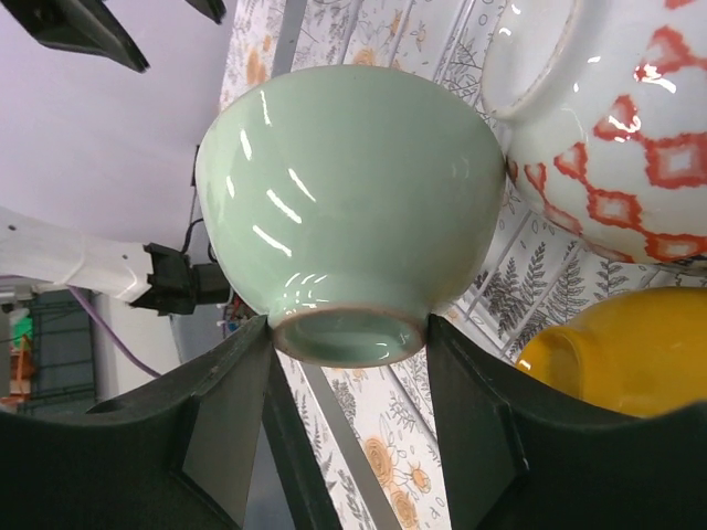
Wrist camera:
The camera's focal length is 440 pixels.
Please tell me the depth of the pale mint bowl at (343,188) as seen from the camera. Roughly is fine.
Around 0.12 metres.
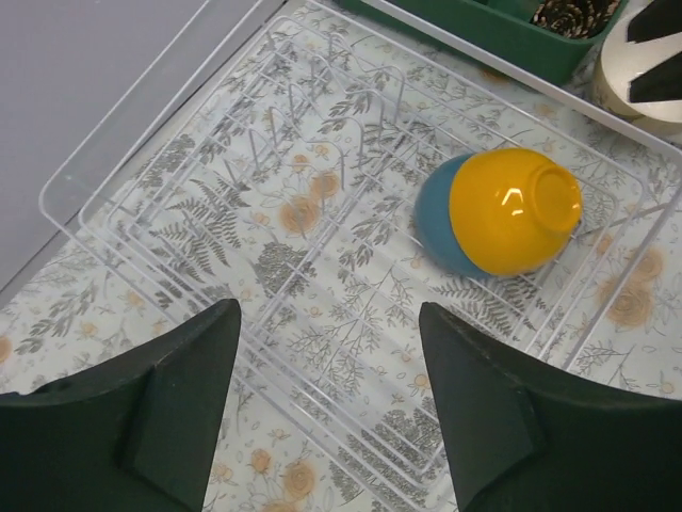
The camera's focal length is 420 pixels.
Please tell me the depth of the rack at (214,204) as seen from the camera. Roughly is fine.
Around 0.45 metres.
